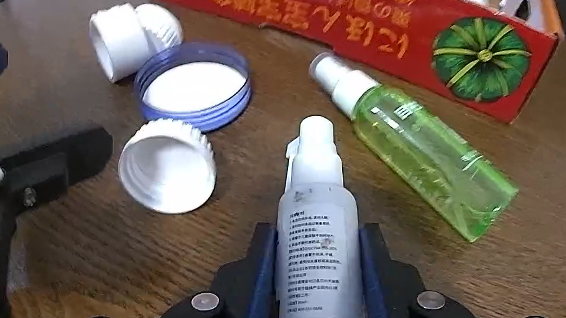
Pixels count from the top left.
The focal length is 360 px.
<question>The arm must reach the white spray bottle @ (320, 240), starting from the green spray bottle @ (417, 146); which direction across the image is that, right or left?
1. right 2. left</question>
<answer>2. left</answer>
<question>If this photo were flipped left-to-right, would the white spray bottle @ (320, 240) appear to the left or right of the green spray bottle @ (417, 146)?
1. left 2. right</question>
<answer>2. right</answer>
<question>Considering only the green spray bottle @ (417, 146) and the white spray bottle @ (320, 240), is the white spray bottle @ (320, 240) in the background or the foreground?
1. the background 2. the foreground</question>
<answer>2. the foreground</answer>
